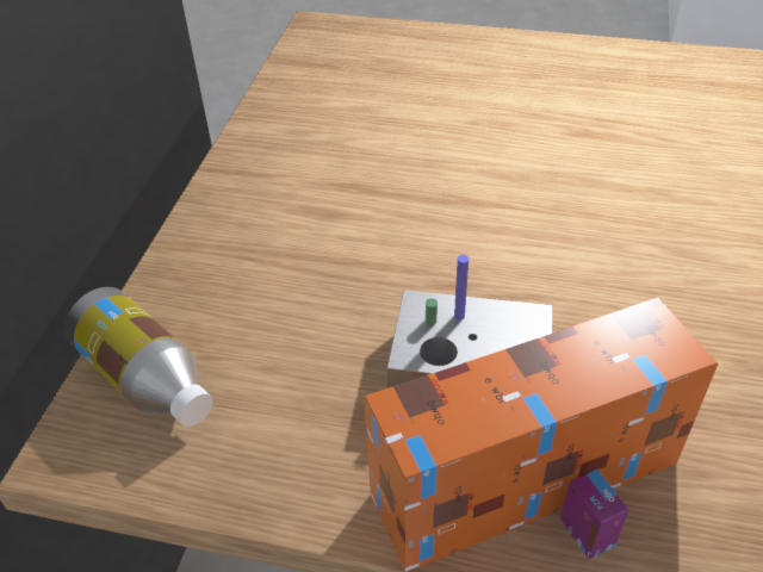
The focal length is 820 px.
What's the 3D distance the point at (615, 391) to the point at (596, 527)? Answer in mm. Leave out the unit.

93

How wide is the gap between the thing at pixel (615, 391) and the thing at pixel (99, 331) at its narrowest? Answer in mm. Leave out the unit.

139

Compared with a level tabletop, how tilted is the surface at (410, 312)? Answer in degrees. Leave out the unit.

0

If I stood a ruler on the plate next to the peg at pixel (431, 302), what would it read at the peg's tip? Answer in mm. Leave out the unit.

22

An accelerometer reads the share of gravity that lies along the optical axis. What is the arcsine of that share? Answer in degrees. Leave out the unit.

45

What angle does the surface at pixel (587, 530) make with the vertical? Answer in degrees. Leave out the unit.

0

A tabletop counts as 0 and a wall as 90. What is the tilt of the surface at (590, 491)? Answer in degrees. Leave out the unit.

0

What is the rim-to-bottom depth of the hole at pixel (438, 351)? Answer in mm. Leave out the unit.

27

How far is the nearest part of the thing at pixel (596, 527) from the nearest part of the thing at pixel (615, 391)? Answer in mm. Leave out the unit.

4

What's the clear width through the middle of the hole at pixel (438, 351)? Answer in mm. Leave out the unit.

30

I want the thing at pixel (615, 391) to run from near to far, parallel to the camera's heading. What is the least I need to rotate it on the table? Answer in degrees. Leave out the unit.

69

